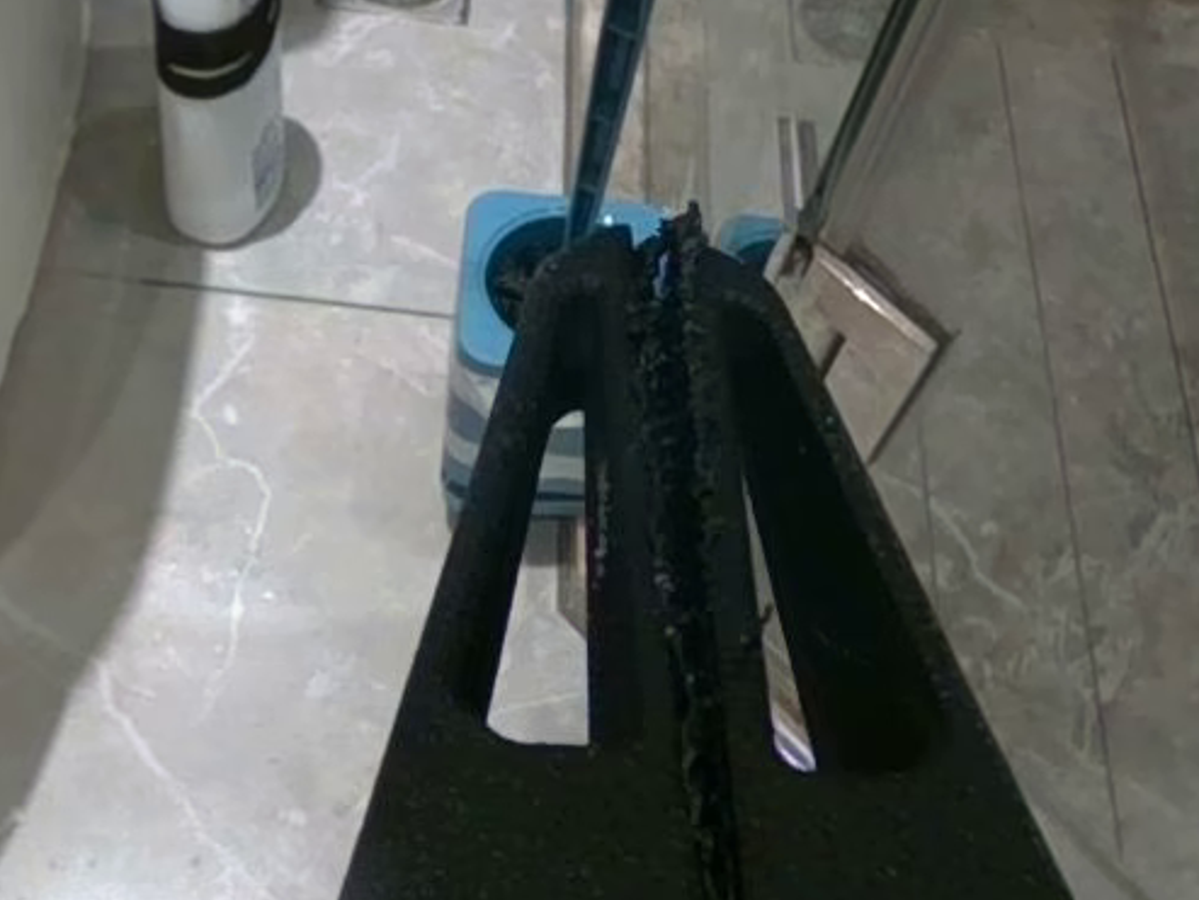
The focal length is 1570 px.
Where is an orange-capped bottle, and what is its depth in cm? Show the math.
Location: (219, 25)
Edge pixels: (154, 21), (280, 19)
Apparent size = sqrt((280 - 154)^2 + (21 - 19)^2) = 126 px
Physical size: about 6.0 cm
Distance from the camera = focal length * physical size / apparent size = 1570 * 6.0 / 126 = 74.8 cm
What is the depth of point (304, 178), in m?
0.875
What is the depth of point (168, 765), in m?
0.689
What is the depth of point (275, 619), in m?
0.737
